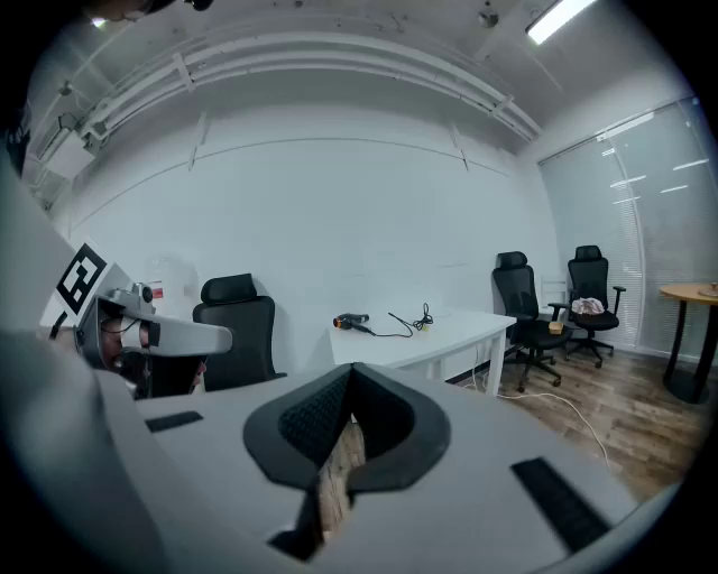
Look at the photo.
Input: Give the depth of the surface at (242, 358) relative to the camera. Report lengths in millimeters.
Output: 798 millimetres
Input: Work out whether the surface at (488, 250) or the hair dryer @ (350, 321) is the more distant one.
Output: the surface at (488, 250)
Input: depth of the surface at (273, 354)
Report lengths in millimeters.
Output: 1012 millimetres
